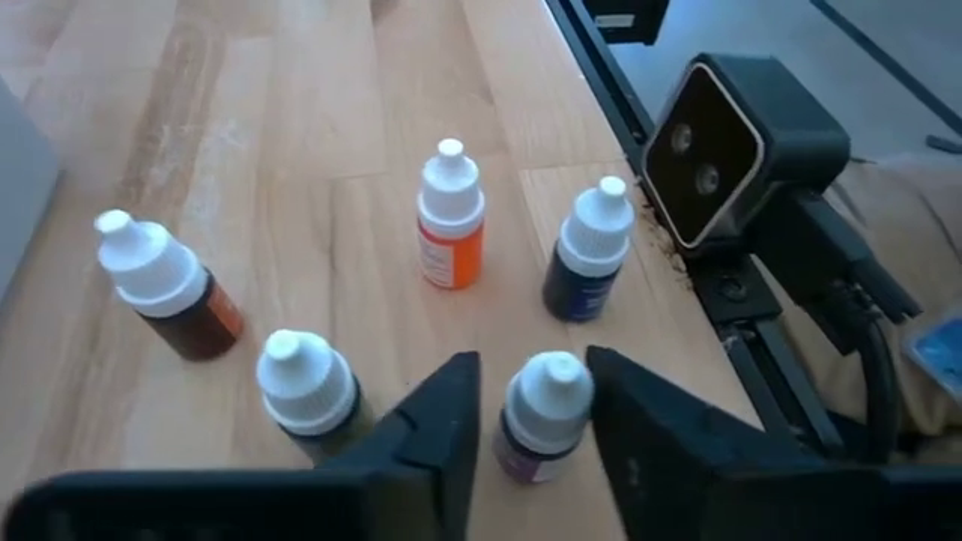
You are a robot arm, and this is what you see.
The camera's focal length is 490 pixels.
Query: Suppose the small bottle at (166, 284) and a cup placed at the exact middle of the image trade positions. Which way does the small bottle at (166, 284) travel, left or right?
Result: Right
Query: Suppose I rotate this shot 90° counterclockwise to make it portrait. Will the small bottle at (166, 284) sit lower or higher in the frame than the dark bottle at (592, 245)?
Result: Lower
